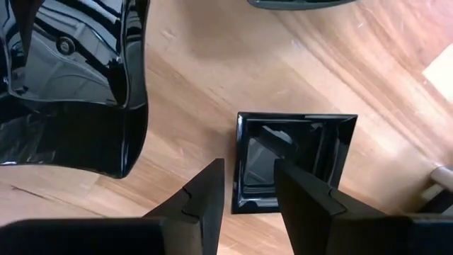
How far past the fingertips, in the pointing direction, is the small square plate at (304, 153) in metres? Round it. about 0.03 meters
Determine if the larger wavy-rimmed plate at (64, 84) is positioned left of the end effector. yes
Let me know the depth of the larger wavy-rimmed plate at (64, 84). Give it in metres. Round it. about 0.10 meters
